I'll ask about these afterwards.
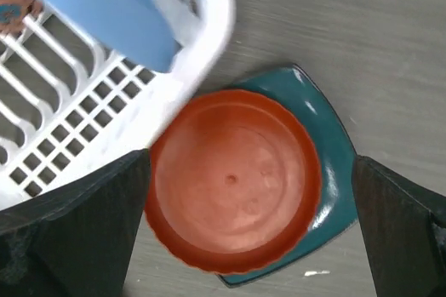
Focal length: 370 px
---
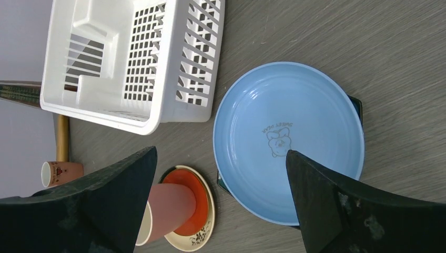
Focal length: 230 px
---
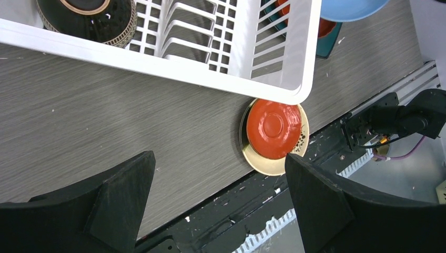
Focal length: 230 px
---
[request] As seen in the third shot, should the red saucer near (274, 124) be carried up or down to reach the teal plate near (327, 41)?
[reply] Up
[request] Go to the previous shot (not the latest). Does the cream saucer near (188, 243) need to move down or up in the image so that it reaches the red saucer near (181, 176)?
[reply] Up
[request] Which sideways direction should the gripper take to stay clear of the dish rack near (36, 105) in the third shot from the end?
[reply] Right
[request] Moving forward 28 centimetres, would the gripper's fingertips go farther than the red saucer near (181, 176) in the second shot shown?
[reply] Yes
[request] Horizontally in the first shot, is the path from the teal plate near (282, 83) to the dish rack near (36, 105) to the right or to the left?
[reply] Left
